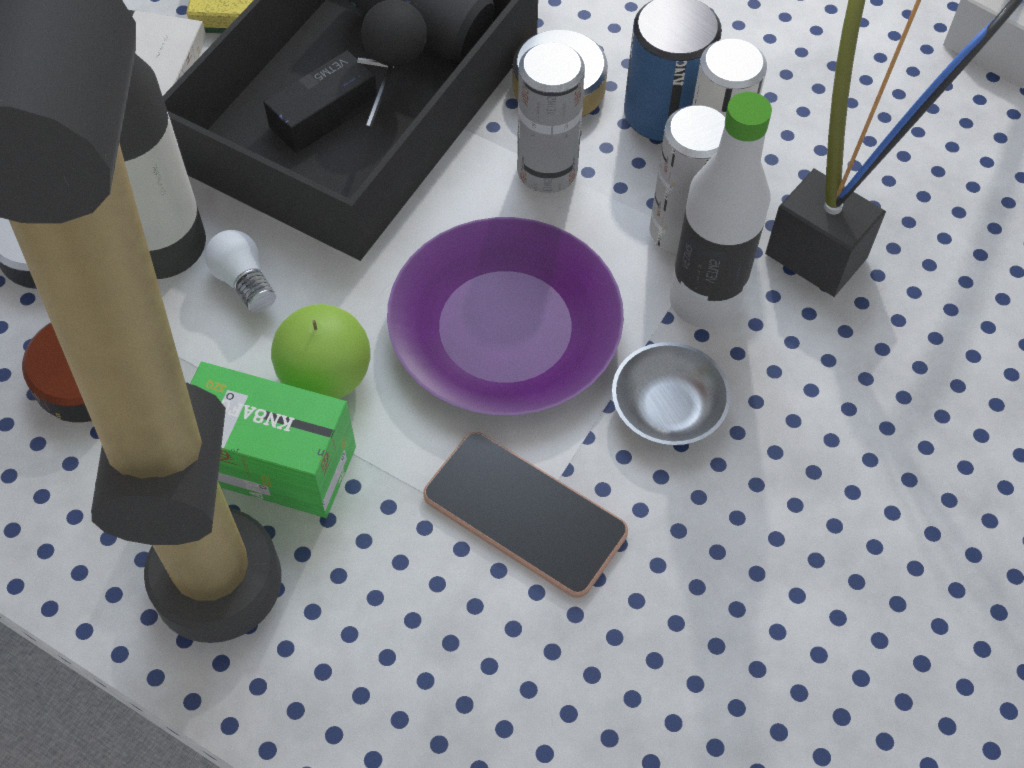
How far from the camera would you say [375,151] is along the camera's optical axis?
1.19m

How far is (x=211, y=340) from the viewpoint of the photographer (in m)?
1.09

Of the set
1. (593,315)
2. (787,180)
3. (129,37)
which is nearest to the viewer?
(129,37)

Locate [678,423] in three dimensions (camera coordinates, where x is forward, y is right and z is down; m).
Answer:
(1.055, 0.130, 0.031)

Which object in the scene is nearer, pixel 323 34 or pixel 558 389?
pixel 558 389

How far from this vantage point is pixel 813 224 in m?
1.07

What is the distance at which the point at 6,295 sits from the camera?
1.12 m

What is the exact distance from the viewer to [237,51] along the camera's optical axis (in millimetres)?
1189

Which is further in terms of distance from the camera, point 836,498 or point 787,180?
point 787,180

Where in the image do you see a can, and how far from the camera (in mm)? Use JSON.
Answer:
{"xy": [666, 61], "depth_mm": 1114}

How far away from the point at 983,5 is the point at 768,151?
23.3cm

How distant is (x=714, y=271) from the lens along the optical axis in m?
1.03

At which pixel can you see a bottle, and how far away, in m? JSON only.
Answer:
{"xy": [724, 219], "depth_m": 0.982}

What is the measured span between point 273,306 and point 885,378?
500mm

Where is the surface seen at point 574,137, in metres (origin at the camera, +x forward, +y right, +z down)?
(1.121, 0.052, -0.204)

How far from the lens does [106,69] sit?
529 mm

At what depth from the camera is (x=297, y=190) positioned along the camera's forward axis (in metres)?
1.10

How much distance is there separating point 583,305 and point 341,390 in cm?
21.4

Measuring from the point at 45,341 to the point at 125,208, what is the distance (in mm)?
502
